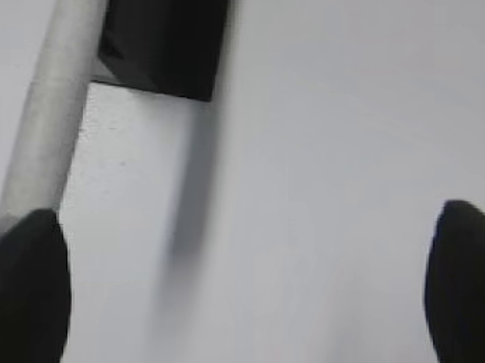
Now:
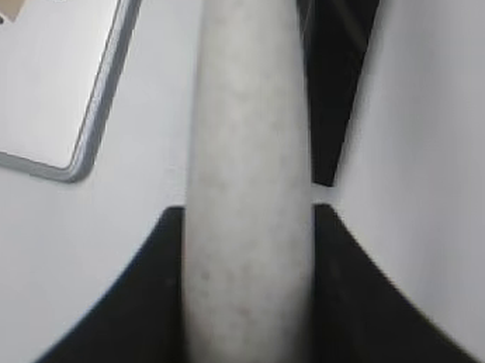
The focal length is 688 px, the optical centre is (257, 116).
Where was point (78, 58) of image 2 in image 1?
out of view
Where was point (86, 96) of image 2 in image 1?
out of view
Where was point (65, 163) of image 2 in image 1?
out of view
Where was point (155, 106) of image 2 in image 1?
[22, 35]
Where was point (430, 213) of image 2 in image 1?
[307, 119]
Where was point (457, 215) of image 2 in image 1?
[333, 120]
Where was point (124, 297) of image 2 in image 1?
on the gripper
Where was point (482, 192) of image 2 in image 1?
[356, 94]
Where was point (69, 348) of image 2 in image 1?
on the gripper
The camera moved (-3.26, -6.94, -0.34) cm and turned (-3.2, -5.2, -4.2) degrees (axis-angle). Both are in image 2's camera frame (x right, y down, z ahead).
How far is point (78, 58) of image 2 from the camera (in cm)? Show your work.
Same point in image 1: out of view, so can't triangulate
Depth by eye ~ 40.0 cm
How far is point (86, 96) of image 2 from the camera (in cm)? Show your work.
Same point in image 1: out of view, so can't triangulate
Depth by eye ~ 39.7 cm
